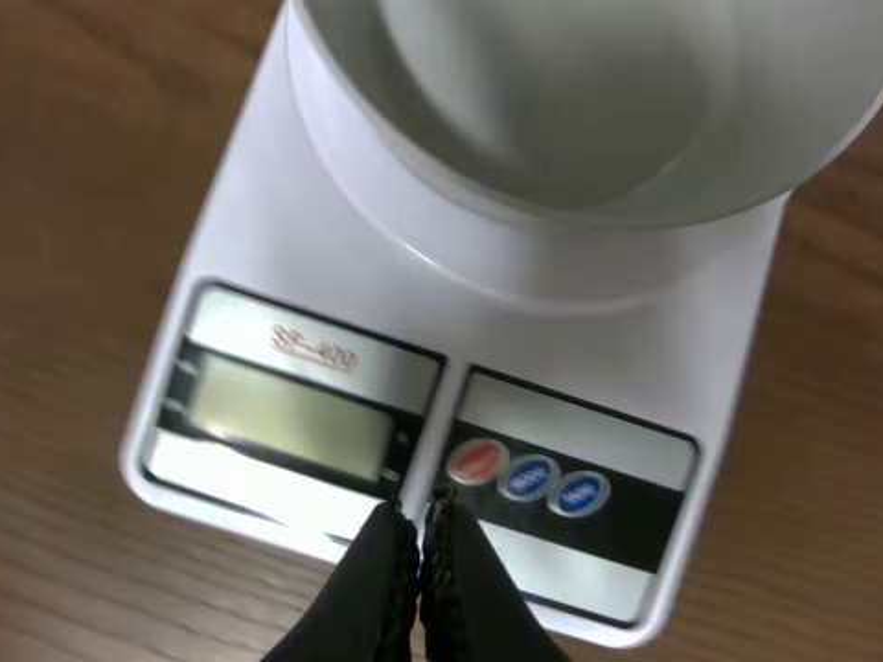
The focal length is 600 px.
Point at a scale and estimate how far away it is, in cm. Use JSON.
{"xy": [411, 348], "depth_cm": 15.8}
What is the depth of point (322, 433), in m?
0.16
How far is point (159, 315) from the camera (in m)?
0.17
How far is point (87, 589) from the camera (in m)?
0.16
